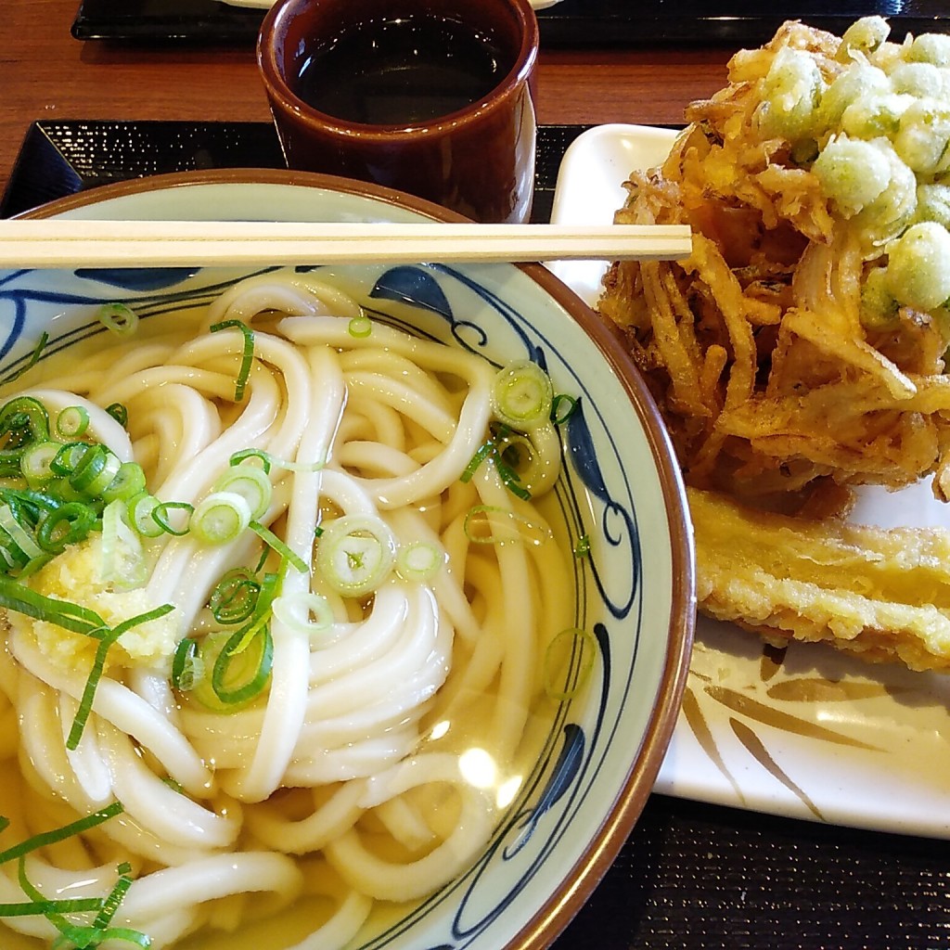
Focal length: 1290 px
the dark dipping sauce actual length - 6.3 cm.
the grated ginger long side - 3.7 cm.
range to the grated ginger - 29.6 cm.
